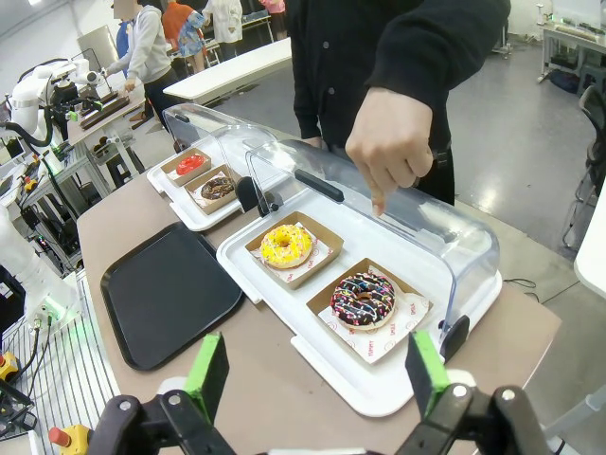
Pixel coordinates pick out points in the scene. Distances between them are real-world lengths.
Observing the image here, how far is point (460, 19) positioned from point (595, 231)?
496mm

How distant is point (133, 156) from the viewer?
264.8 cm

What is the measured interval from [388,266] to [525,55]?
15.595 feet

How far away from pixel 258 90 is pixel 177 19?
1.655m

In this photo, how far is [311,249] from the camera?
2.056ft

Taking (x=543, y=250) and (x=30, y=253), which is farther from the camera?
(x=543, y=250)

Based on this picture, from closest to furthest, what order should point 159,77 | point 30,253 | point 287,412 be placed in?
point 287,412, point 30,253, point 159,77

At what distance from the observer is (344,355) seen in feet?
1.511

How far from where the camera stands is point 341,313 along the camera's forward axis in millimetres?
476

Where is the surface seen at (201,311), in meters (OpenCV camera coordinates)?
(-0.184, 0.137, 0.584)

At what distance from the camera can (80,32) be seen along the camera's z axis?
12.218ft

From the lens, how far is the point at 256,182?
0.656 meters

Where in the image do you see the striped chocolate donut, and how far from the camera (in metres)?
(364,300), 0.481 metres

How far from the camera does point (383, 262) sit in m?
0.570

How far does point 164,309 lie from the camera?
0.608 meters

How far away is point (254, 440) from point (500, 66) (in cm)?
432.6

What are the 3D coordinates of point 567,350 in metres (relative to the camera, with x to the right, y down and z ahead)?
(1.063, 0.464, 1.022)

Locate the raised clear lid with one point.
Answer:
(445, 245)

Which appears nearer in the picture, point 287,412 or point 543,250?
point 287,412
